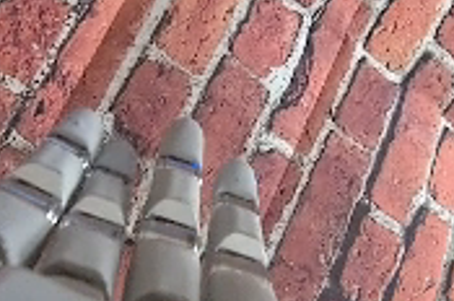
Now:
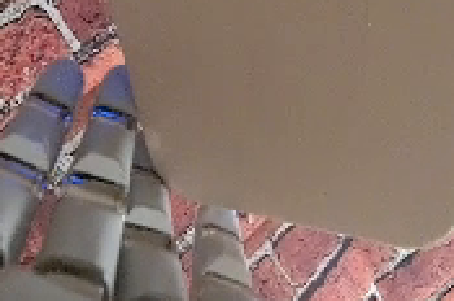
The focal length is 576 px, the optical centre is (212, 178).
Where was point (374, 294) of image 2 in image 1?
[446, 126]
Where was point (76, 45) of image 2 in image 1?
out of view
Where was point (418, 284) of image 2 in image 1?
out of view
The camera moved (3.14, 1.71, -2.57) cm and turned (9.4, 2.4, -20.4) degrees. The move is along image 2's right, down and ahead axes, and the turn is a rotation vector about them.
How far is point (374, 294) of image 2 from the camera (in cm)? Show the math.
Same point in image 1: (446, 126)
Lens distortion: small, but non-square pixels can throw off triangulation
Depth ≈ 71.3 cm
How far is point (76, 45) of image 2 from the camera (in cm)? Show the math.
Same point in image 1: out of view, so can't triangulate
Depth ≈ 58.7 cm
